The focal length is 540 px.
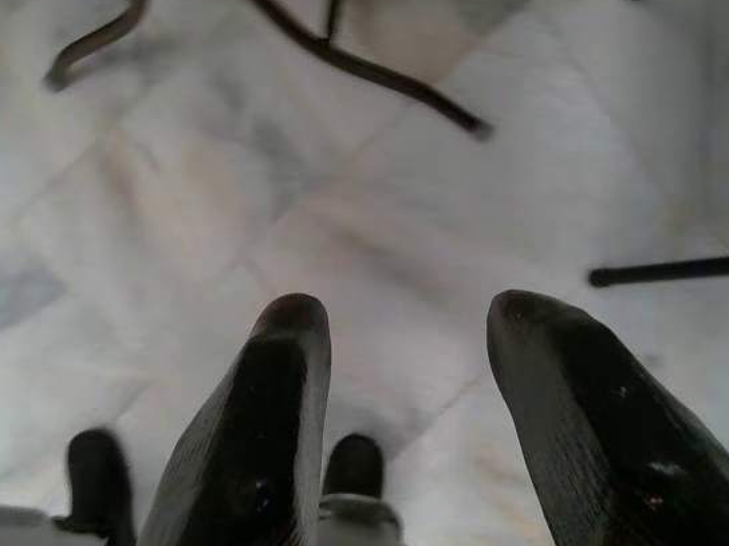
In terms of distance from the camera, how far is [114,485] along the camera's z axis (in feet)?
2.055

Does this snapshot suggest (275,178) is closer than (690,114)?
Yes

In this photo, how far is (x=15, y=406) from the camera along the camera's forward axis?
2.216 ft

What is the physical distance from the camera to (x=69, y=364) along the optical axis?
681mm

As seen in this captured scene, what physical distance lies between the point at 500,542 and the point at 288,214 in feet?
1.533

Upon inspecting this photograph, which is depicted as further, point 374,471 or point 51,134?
point 51,134

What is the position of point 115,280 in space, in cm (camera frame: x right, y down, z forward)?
(-32.6, 1.0, 70.0)

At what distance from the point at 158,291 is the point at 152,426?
0.169 metres

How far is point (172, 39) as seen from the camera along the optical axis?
2.639ft

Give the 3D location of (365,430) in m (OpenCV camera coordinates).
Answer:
(0.001, 0.189, 0.647)

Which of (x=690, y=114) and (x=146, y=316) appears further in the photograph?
(x=690, y=114)

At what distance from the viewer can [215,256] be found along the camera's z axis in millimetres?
698

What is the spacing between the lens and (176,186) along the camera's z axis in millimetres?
727

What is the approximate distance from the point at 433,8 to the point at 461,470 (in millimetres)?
650

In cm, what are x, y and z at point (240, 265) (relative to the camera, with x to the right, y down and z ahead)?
(-15.9, -0.9, 69.2)

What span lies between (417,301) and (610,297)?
23.4cm

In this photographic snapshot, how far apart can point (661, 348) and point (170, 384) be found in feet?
1.951

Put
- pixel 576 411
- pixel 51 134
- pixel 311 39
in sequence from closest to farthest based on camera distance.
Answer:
1. pixel 576 411
2. pixel 311 39
3. pixel 51 134

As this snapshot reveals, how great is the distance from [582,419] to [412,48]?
2.615 feet

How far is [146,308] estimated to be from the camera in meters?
0.689

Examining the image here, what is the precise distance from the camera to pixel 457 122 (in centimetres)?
69.2

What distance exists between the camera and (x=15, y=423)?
67.1cm

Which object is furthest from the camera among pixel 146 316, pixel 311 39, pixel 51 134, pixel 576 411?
pixel 51 134
